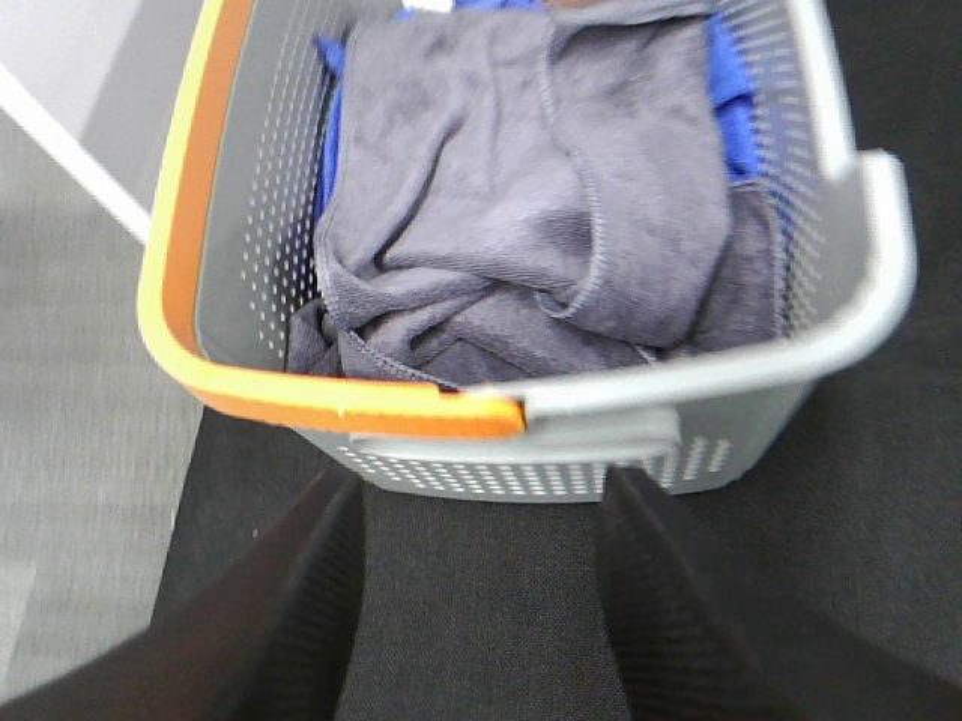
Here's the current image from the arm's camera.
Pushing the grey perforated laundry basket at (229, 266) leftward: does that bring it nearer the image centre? No.
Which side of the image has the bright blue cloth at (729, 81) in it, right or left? Right.
